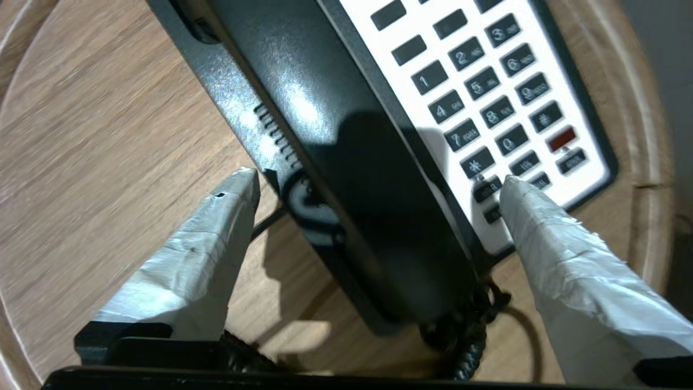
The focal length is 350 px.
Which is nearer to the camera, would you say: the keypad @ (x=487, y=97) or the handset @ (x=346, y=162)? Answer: The handset
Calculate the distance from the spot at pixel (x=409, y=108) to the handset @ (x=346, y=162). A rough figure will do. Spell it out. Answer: Forty-five millimetres
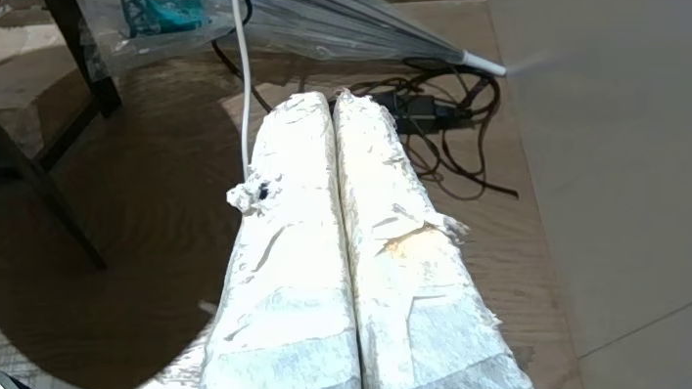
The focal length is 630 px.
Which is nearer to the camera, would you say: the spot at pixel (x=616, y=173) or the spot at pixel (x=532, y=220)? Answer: The spot at pixel (x=616, y=173)
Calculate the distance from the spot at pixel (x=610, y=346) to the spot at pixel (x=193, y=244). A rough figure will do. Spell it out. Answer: Four hundred sixty-two millimetres
